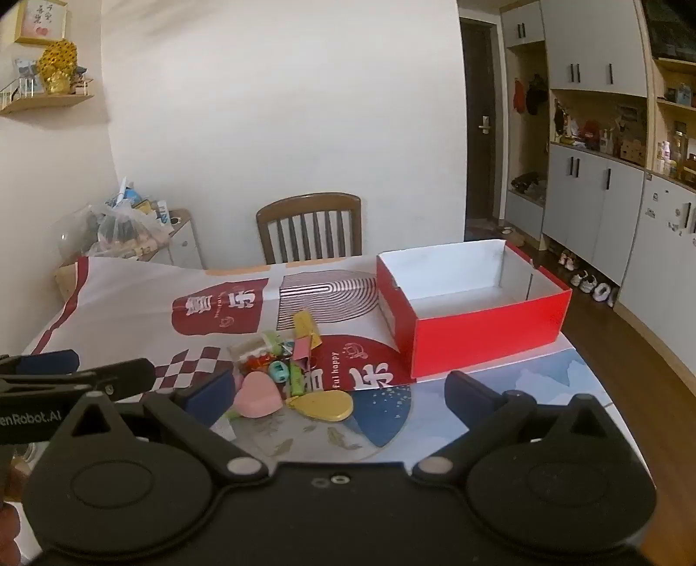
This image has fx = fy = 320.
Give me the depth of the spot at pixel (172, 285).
30.6 inches
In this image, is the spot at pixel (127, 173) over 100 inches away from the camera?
no
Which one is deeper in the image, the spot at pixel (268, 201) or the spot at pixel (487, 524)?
the spot at pixel (268, 201)
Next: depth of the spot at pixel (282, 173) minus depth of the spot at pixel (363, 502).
49.8 inches
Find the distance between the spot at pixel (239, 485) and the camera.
2.0 inches
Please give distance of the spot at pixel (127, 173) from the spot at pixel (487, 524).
65.9 inches
